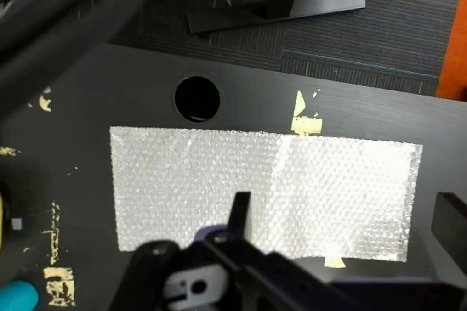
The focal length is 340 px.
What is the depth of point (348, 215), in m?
0.60
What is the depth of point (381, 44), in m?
1.33
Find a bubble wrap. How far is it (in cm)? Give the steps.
Pixel: (329, 185)
Edge pixels: (114, 188), (412, 201)
Apparent span = √((412 − 114)² + (201 − 188)²) = 298 px
True span ≈ 52.2 cm
Depth = focal length × true span ÷ apparent span = 340 × 52.2 ÷ 298 = 59.6 cm
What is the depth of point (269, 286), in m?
0.09
